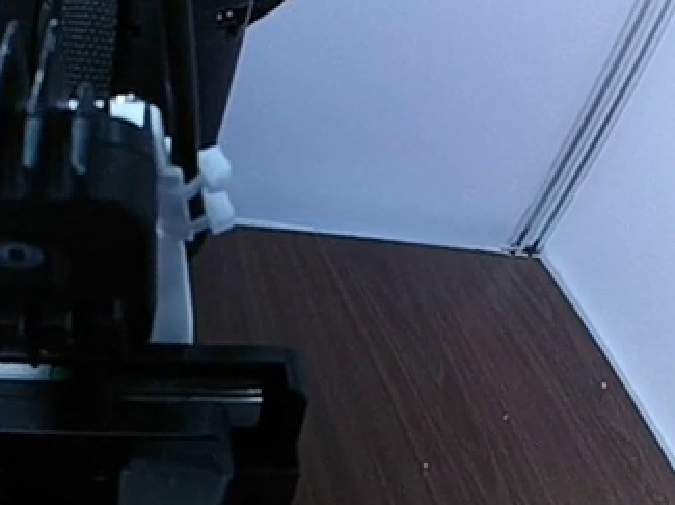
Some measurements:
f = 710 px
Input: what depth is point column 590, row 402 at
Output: 65.3 centimetres.
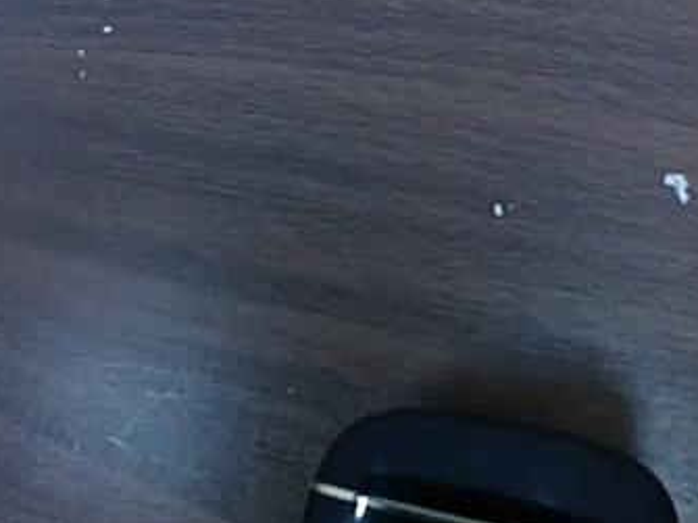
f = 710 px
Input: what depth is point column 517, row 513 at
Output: 8.4 centimetres.
